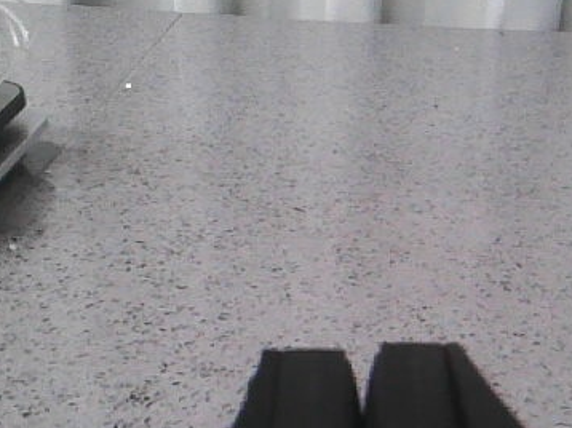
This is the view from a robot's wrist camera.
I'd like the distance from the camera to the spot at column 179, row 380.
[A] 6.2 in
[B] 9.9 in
[B] 9.9 in
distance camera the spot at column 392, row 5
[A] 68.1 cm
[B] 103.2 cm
[A] 68.1 cm
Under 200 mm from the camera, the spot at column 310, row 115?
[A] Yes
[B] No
[B] No
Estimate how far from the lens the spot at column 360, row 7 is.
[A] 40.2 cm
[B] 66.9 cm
[B] 66.9 cm
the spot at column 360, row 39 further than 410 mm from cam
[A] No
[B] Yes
[B] Yes
